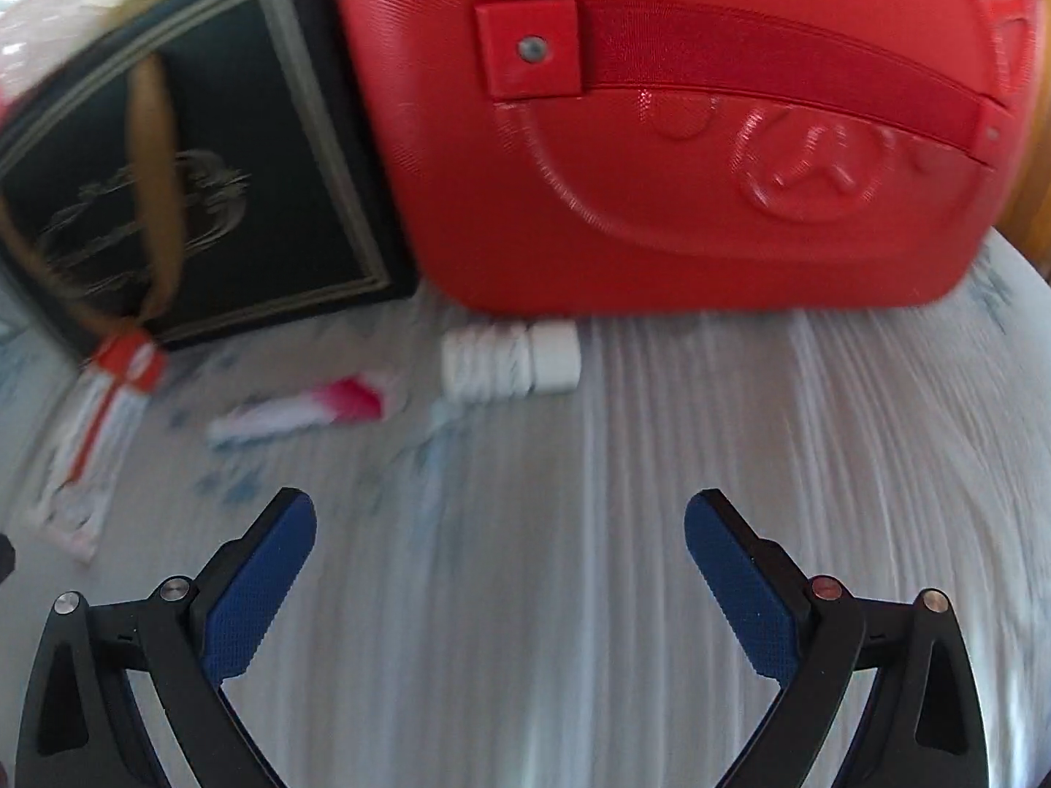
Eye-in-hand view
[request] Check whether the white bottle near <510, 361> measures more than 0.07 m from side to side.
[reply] nope
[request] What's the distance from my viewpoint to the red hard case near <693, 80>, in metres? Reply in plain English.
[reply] The distance from the camera to the red hard case near <693, 80> is 0.10 m.
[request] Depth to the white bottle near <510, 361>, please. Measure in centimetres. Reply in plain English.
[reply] The camera is separated from the white bottle near <510, 361> by 17 cm.
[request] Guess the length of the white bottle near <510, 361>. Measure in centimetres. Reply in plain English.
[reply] Physically, the white bottle near <510, 361> is about 5 cm in length.
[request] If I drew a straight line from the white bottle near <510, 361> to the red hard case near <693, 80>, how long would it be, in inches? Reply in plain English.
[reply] The vector from the white bottle near <510, 361> to the red hard case near <693, 80> has a length of 5 in.
